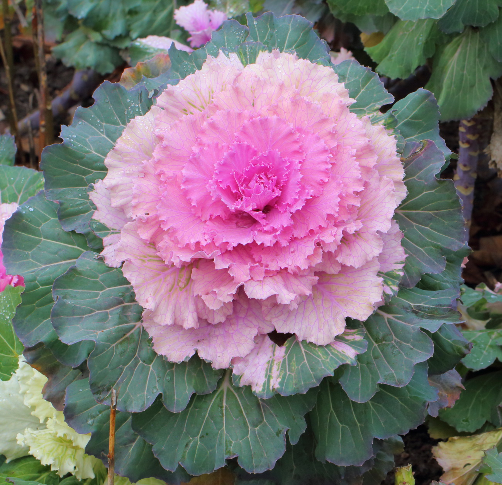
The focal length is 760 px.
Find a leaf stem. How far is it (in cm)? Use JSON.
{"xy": [467, 163], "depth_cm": 71.1}
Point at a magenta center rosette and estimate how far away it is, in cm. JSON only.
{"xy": [251, 211], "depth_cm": 42.0}
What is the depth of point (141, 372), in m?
0.437
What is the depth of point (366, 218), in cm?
42.7
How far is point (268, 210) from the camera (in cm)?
43.2
